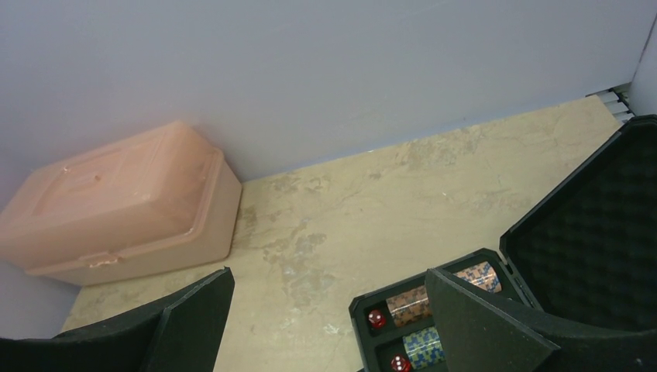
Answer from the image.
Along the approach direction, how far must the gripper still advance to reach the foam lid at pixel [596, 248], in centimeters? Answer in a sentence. The forward distance from the fingertips along the approach axis to the foam lid at pixel [596, 248] is 12.8cm.
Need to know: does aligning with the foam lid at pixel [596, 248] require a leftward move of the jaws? No
